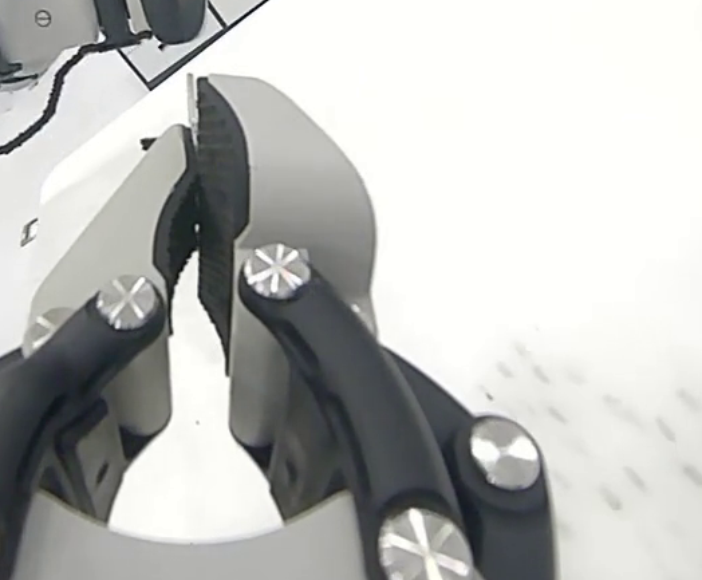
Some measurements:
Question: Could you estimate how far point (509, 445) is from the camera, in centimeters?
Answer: 9.3

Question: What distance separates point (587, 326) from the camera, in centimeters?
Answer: 28.8

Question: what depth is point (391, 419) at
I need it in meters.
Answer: 0.087

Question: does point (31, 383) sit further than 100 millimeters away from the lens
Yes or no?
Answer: no

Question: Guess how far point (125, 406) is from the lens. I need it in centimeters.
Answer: 9.7

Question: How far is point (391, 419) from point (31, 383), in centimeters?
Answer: 4.5

